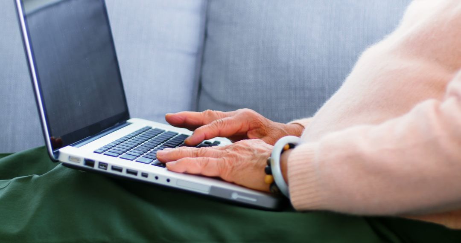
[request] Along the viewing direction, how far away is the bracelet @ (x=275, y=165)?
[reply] 71.8 cm
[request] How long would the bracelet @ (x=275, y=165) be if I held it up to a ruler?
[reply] 6.6 cm
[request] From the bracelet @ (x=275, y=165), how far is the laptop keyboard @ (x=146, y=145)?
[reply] 21.0 cm
